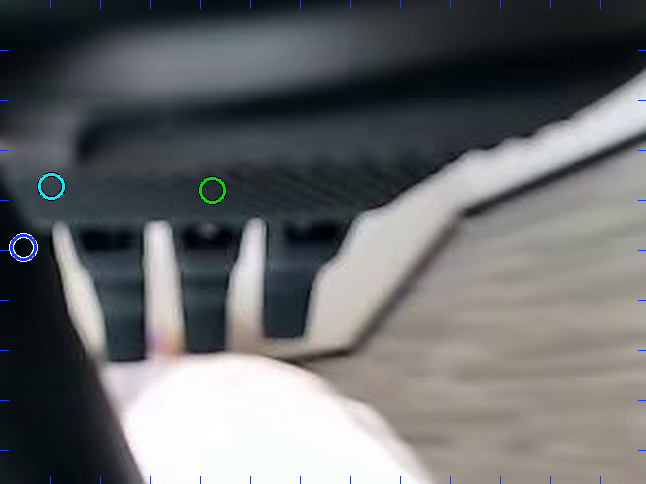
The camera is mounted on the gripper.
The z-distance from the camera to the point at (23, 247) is 2.4 in.
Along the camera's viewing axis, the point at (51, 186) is 2.9 in out.
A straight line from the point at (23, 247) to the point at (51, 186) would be 0.5 in long.
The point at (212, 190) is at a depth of 3.1 in.
